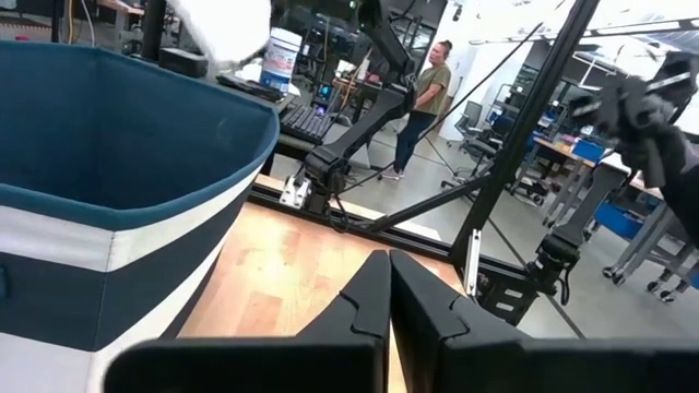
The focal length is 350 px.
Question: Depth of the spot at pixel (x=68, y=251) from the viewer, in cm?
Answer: ~17.5 centimeters

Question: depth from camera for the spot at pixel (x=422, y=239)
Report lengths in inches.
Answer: ~35.4 inches

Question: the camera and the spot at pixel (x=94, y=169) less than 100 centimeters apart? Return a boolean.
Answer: True

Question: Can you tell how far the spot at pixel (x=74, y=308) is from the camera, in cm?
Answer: ~19.4 centimeters

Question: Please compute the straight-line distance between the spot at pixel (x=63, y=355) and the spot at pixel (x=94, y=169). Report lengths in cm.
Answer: ~40.1 centimeters

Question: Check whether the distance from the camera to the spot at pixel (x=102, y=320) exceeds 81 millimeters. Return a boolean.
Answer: True

